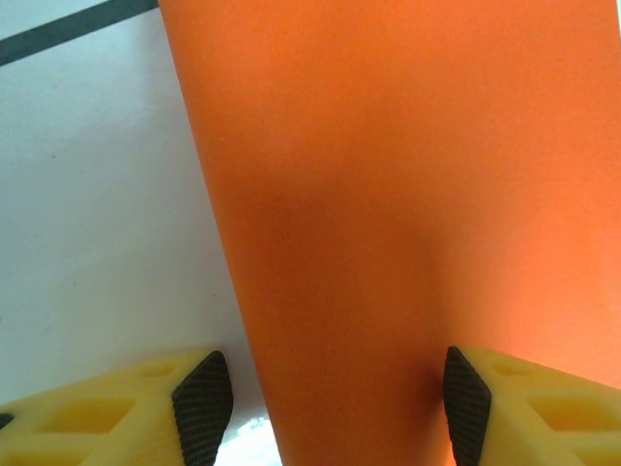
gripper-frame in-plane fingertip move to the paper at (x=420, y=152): 0.017 metres to the right, then 0.041 metres up
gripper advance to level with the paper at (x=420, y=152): 0.015 metres
